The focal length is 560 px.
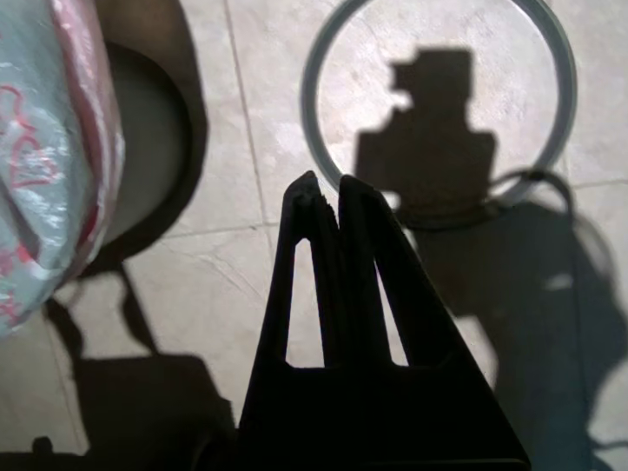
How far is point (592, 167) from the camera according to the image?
53.5cm

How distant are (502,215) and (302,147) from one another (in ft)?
0.69

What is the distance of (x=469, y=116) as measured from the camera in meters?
0.54

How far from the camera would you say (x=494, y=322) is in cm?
59.2

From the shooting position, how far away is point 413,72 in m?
0.54

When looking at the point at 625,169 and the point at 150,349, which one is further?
the point at 150,349

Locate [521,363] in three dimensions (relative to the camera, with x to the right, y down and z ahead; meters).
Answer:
(0.215, 0.133, 0.597)

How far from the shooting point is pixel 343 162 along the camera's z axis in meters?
0.57

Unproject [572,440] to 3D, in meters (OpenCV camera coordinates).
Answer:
(0.273, 0.216, 0.609)

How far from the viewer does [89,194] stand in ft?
1.21

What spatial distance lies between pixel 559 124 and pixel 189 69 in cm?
37.0

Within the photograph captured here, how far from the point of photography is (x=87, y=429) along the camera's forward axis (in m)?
0.72

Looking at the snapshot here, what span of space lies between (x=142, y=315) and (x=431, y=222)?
351mm

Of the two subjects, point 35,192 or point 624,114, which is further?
point 624,114

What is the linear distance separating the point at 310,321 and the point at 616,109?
0.36 metres

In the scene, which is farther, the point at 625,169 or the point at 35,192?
the point at 625,169

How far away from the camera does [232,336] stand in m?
0.65

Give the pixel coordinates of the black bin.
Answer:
(168,187)
